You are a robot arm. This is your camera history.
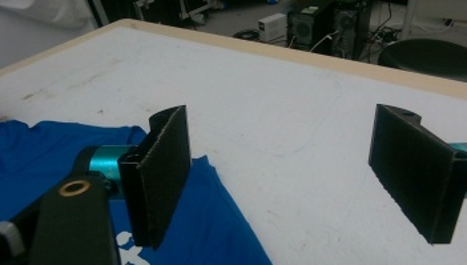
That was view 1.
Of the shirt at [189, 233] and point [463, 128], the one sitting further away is point [463, 128].
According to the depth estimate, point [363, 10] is 159.3cm from the camera.
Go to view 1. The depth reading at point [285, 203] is 27.1cm.
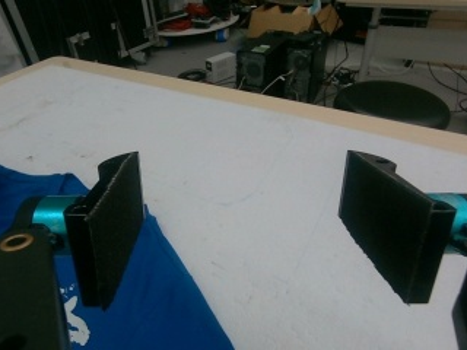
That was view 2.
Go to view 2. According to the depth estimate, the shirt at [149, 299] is 23.9cm from the camera.
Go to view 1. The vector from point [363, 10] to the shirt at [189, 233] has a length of 174.2cm.
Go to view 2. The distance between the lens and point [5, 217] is 31.7cm.
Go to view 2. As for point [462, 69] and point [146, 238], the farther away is point [462, 69].
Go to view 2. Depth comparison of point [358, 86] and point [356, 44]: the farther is point [356, 44].
